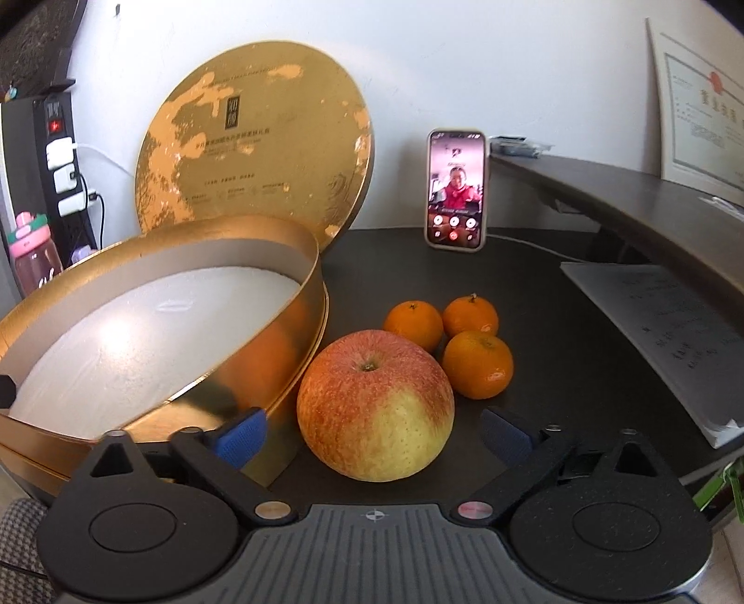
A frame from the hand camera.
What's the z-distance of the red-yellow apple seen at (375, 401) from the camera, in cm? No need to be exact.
15

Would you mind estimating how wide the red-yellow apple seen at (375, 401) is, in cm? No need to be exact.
8

